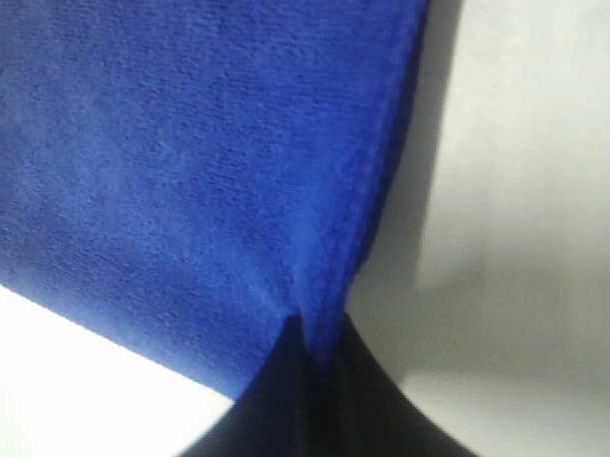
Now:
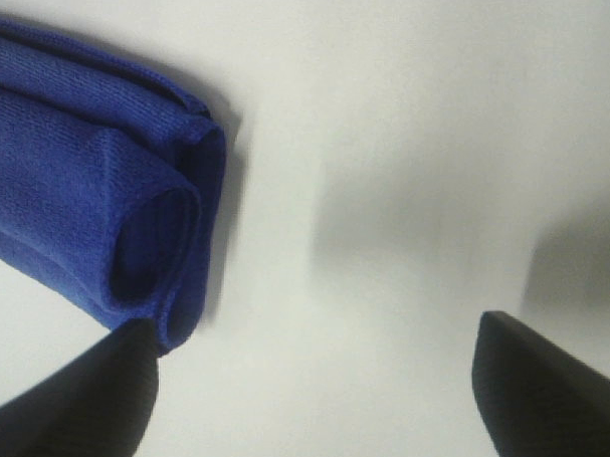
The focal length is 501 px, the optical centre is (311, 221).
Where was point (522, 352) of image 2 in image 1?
on the gripper
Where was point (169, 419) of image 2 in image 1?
[166, 445]
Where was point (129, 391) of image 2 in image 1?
on the gripper
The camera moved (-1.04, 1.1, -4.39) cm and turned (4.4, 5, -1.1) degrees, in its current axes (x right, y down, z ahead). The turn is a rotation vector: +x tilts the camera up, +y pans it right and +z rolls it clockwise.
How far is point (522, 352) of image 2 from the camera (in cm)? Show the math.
Same point in image 1: it moves with the camera, so can't triangulate
Depth ≈ 9.8 cm
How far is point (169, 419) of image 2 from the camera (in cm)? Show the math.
Same point in image 1: (166, 445)
Lens distortion: small
Without the rotation = (166, 445) rotated by (-4.4, -5, 1.1) degrees = (105, 497)
Disparity in y = 497 − 419 = 78 px
Pixels from centre = 497 − 221 = 276 px
Depth = (focal length × move down − pixels from centre × move ahead) ÷ disparity = (501 × 1.1 − 276 × (-4.39)) ÷ 78 = (551.1 − (-1211.64)) ÷ 78 = 1762.74 ÷ 78 = 22.6 cm
